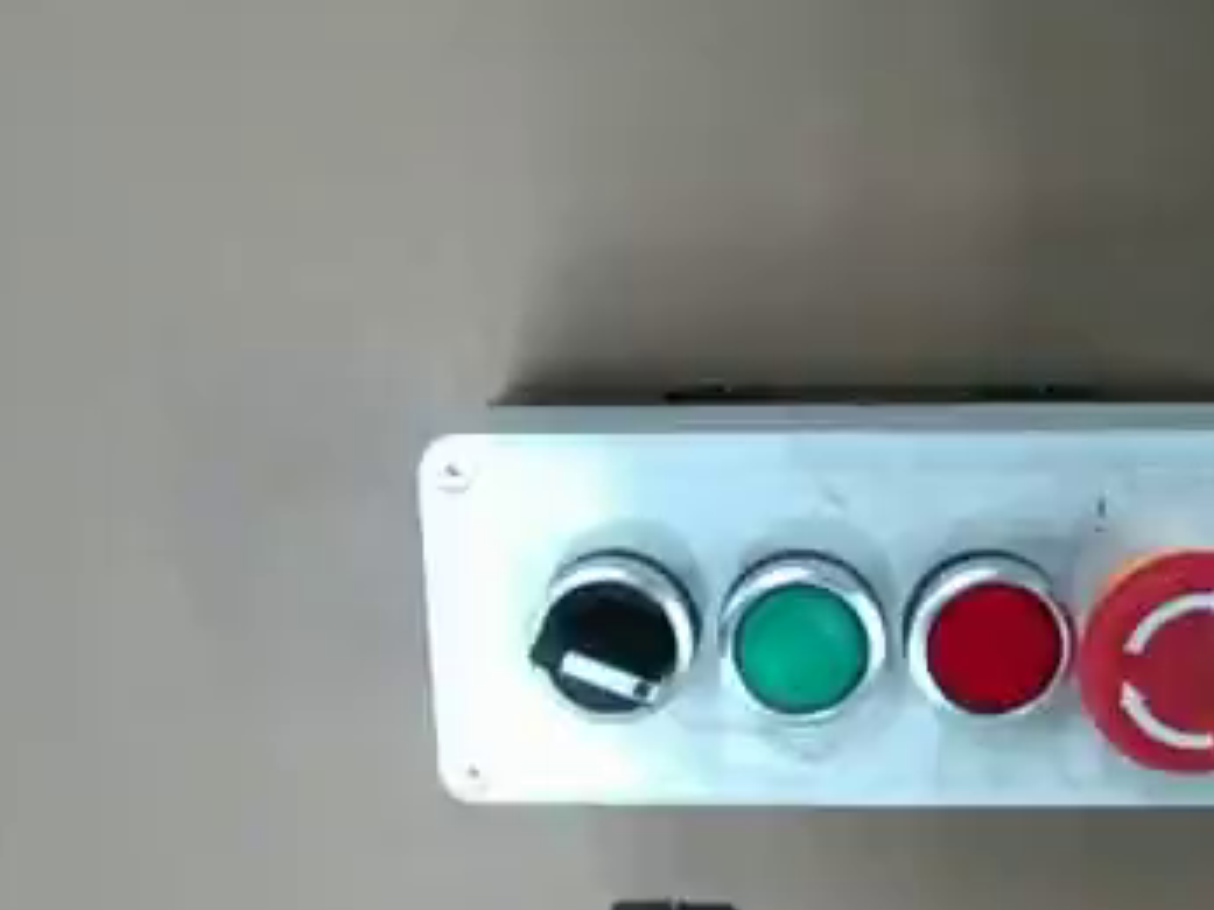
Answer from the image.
From the image, the width of the green button at pixel (802, 642) is estimated at 0.9 inches.
